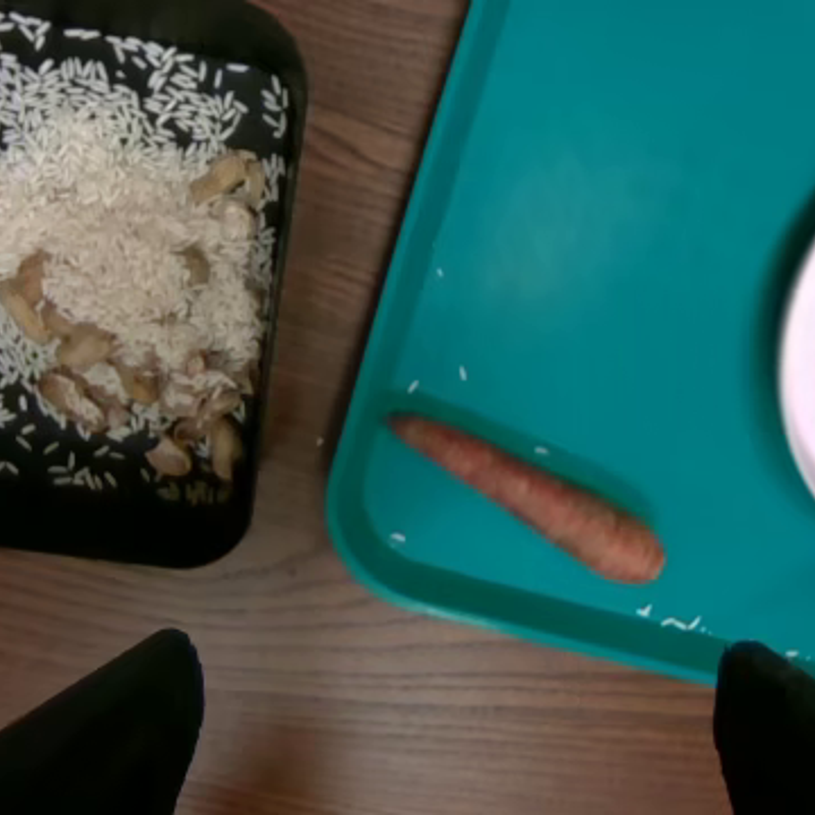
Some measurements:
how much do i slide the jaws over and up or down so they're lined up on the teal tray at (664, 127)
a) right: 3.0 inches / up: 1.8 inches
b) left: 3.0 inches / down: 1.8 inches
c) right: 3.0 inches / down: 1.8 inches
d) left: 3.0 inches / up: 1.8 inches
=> a
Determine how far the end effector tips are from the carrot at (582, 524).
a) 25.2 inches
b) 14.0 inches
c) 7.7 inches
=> c
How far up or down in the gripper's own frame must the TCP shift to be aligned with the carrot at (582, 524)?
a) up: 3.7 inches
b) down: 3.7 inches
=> b
